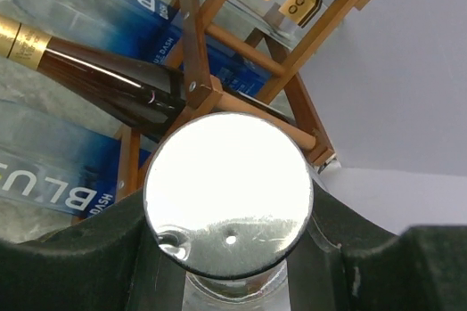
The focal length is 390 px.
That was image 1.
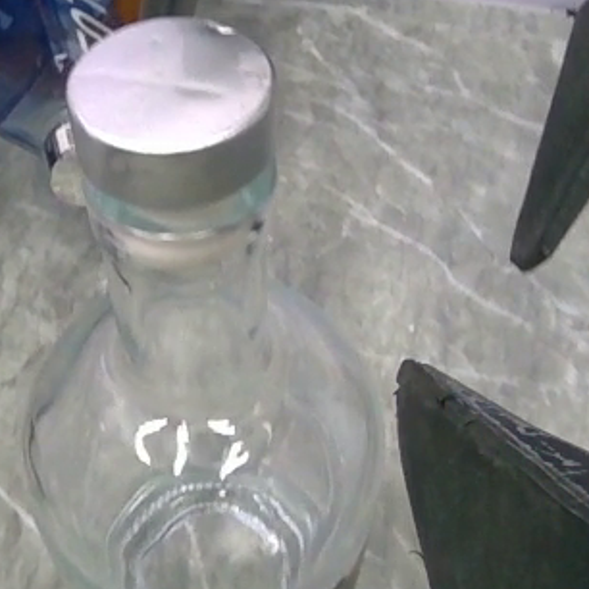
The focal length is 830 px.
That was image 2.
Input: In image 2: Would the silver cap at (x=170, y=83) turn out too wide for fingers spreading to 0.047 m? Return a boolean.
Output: False
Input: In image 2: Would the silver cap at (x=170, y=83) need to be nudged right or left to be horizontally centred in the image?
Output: Right.
